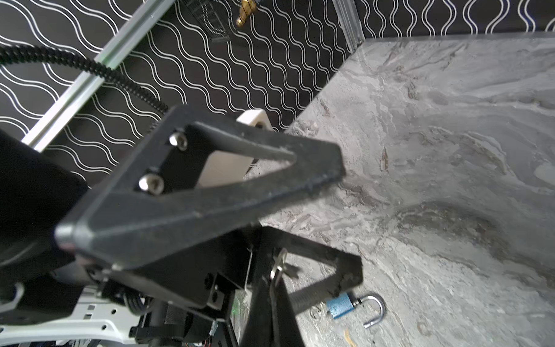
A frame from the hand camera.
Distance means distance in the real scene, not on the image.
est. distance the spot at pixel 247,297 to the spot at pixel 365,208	0.27 meters.
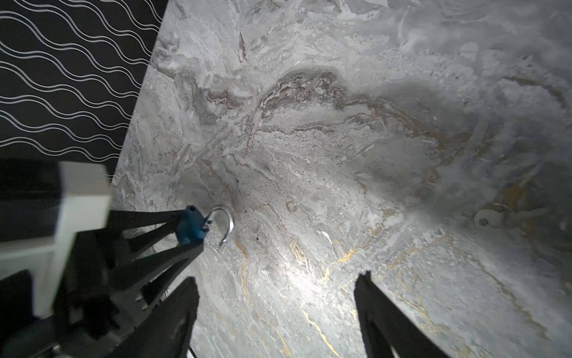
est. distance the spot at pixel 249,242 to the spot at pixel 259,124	0.15 meters.
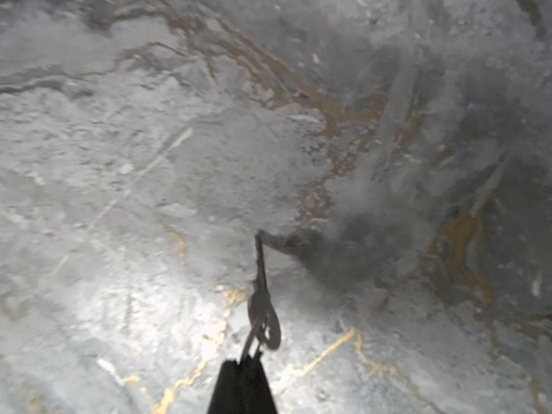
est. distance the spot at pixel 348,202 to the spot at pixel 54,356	0.14 meters.
